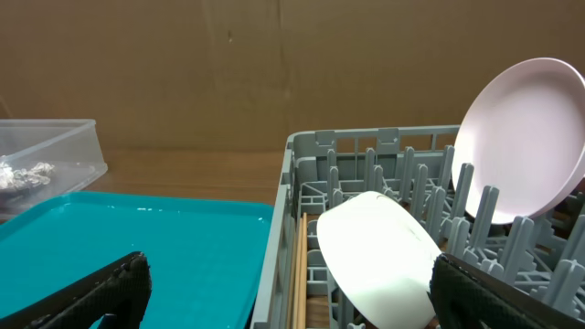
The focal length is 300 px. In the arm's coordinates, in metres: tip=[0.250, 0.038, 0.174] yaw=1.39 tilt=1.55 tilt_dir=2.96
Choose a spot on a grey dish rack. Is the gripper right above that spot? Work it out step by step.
Grey dish rack: pixel (533, 257)
Going straight down, the gripper lands: below the picture
Error right in the picture ≈ 0.231 m
Error up in the picture ≈ 0.153 m
Picture right, in the arm's axes = (cos(yaw), sin(yaw)) = (cos(1.39), sin(1.39)) = (0.180, 0.984)
Picture up, in the arm's axes = (-sin(yaw), cos(yaw)) = (-0.984, 0.180)
Move = error right * picture right + error up * picture up = 0.231 * (0.180, 0.984) + 0.153 * (-0.984, 0.180) = (-0.109, 0.255) m
Goal = tip + move = (0.250, 0.038) + (-0.109, 0.255) = (0.141, 0.293) m
Length of the move = sqrt((-0.109)^2 + 0.255^2) = 0.277 m
Lined up (within 0.02 m)? 0.277 >= 0.02, so no
